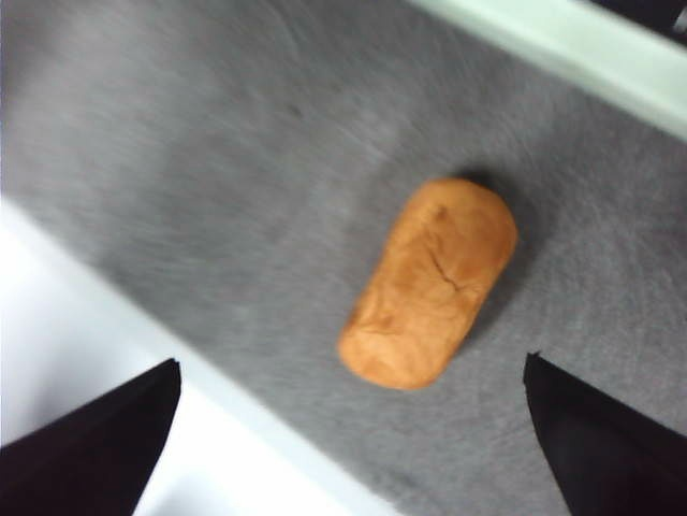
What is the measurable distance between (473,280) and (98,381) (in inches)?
9.33

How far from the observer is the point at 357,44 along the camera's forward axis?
23.4 centimetres

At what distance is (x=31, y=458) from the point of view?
0.077 meters

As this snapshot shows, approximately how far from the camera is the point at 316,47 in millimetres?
240

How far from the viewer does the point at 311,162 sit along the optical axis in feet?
0.799

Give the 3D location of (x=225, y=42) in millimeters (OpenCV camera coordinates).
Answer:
(-66, -112, 255)

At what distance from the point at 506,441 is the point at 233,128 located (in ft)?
0.673

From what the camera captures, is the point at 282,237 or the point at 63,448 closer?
the point at 63,448

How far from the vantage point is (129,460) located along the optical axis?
3.91 inches

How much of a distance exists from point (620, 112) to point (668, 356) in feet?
0.340

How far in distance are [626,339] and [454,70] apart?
0.140m

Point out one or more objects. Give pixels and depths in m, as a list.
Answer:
- potato (429,282): 0.181 m

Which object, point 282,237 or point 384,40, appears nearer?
point 384,40

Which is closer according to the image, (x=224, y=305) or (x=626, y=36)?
(x=626, y=36)

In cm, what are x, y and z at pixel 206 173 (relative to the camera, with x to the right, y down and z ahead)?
(-7.9, -4.5, 26.2)

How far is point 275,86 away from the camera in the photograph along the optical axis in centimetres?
24.7

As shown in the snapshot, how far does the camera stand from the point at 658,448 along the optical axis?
79 millimetres

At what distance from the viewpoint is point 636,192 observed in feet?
0.665
